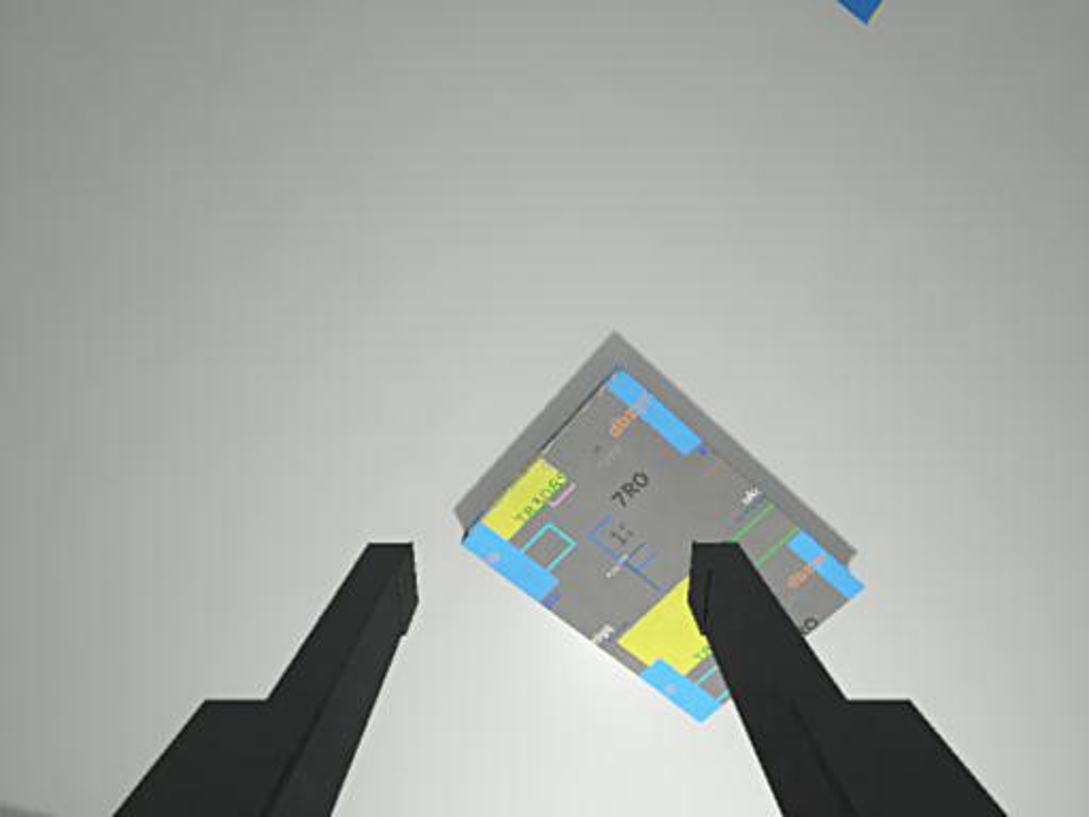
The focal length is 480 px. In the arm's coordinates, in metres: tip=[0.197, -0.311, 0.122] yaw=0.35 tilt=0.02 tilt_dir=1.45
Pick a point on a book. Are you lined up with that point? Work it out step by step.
Book: pixel (634, 537)
Where the gripper would land: (547, 423)
Gap right in the image ~ 0.056 m
Gap up in the image ~ -0.072 m
Image right, in the arm's axes = (cos(yaw), sin(yaw)) = (cos(0.35), sin(0.35)) = (0.939, 0.343)
Image up, in the arm's axes = (-sin(yaw), cos(yaw)) = (-0.343, 0.939)
Move = gap right * image right + gap up * image up = 0.056 * (0.939, 0.343) + (-0.072) * (-0.343, 0.939) = (0.077, -0.048) m
Goal = tip + move = (0.197, -0.311) + (0.077, -0.048) = (0.274, -0.359) m
Distance to move = sqrt(0.077**2 + (-0.048)**2) = 0.091 m
Lined up (within 0.02 m)? 0.091 >= 0.02, so no
